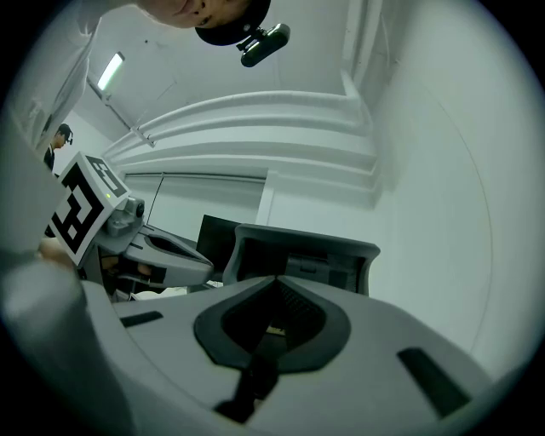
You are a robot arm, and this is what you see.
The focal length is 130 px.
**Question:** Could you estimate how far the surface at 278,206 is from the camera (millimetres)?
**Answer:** 1135 millimetres

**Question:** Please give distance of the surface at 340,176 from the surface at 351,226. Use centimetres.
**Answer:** 49.1 centimetres

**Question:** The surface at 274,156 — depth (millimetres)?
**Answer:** 1215 millimetres

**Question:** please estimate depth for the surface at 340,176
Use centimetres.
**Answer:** 113.9 centimetres

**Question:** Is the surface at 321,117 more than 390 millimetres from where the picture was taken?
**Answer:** yes

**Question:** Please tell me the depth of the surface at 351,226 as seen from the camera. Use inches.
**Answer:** 41.1 inches

